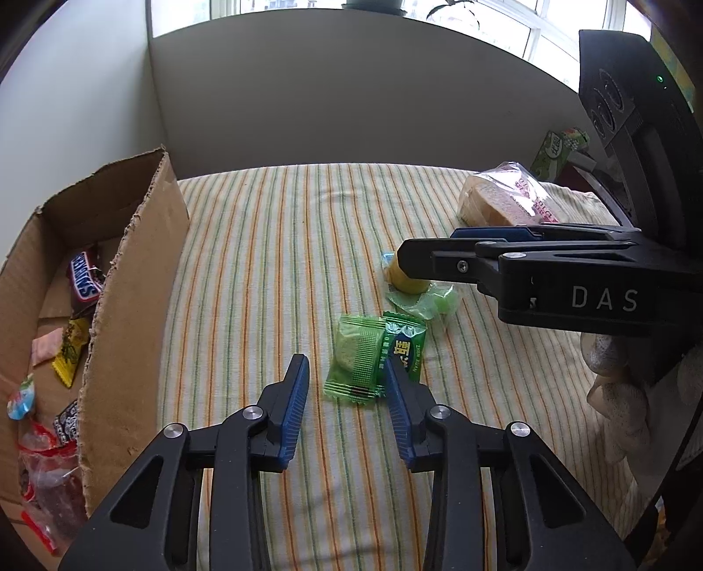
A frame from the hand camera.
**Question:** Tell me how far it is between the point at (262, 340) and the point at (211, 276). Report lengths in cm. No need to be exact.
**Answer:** 6 cm.

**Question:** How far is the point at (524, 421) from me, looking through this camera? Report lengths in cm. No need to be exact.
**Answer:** 12 cm.

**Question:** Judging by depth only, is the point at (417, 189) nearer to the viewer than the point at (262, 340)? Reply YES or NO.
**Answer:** NO.

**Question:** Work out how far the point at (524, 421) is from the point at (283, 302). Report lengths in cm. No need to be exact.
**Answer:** 16 cm.

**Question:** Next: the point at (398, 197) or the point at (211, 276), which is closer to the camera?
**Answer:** The point at (211, 276).

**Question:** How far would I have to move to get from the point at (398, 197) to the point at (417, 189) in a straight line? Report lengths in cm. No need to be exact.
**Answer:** 3 cm.

